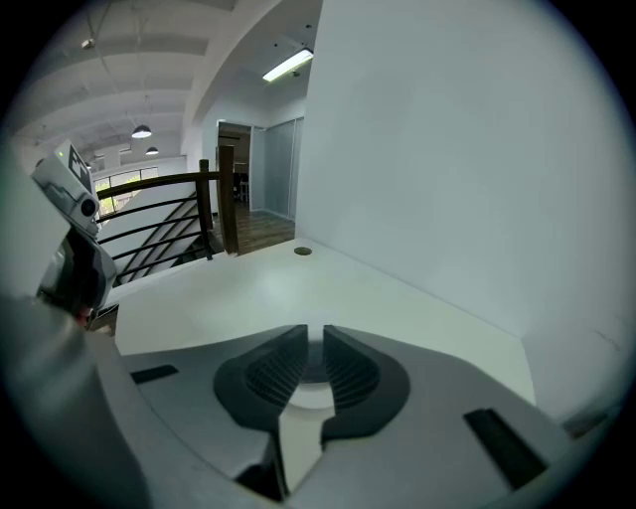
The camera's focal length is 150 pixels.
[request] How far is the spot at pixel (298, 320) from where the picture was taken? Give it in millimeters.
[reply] 256
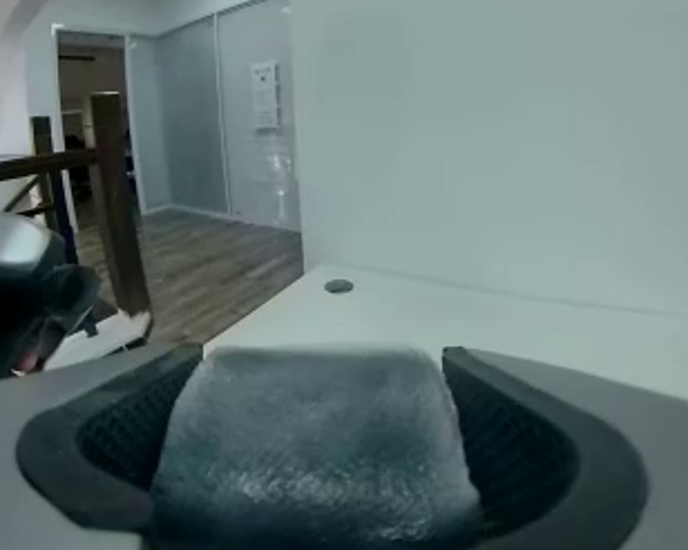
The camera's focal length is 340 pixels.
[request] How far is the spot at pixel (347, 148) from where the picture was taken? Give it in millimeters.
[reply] 696
